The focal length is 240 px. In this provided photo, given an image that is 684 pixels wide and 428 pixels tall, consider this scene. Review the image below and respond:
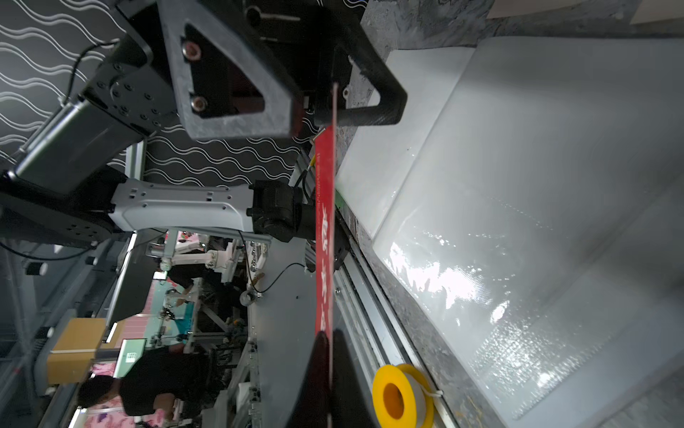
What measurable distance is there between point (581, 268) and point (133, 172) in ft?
2.51

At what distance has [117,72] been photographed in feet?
0.62

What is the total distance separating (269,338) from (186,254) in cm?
78.7

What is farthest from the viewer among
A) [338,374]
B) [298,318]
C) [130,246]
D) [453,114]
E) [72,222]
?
[130,246]

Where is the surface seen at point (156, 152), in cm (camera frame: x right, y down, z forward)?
(-43.0, -13.0, 58.6)

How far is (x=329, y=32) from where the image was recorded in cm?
14.3

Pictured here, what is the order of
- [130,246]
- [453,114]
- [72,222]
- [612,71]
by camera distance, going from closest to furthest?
[612,71]
[453,114]
[72,222]
[130,246]

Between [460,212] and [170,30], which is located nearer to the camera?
[170,30]

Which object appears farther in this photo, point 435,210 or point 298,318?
point 298,318

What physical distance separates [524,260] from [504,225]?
0.091 ft

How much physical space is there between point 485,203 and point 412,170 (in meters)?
0.09

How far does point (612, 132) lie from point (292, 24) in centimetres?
20.7

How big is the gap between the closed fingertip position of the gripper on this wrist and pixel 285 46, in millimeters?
151

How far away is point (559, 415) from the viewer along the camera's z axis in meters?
0.16

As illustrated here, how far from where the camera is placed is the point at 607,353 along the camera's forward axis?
0.471 feet

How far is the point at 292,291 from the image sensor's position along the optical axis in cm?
56.5

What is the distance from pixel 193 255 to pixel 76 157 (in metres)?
1.07

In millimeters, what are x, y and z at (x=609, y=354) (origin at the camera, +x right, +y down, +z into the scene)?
(166, 81, 143)

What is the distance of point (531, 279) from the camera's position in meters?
0.17

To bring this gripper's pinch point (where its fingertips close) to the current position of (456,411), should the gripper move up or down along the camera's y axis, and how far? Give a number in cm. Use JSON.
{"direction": "down", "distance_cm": 11.5}

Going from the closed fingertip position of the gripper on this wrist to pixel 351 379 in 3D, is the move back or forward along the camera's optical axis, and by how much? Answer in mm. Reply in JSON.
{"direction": "back", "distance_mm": 27}

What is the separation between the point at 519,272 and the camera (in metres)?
0.18

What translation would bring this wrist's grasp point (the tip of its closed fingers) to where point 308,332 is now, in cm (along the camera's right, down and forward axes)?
(-4.5, 17.1, 36.6)

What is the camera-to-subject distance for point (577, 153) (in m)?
0.16

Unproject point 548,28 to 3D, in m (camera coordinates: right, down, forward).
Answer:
(0.188, -0.146, 0.206)

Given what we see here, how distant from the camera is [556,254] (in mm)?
164

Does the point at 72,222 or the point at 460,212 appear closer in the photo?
the point at 460,212
